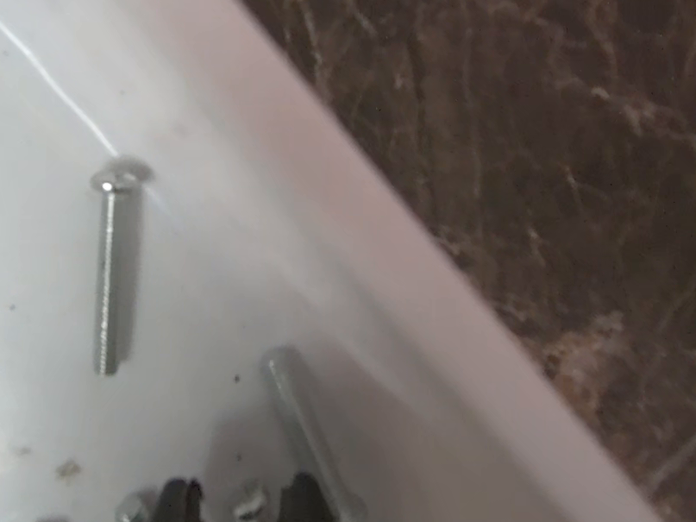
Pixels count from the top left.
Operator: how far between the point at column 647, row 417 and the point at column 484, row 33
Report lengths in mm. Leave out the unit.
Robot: 83
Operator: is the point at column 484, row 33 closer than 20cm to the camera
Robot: Yes.
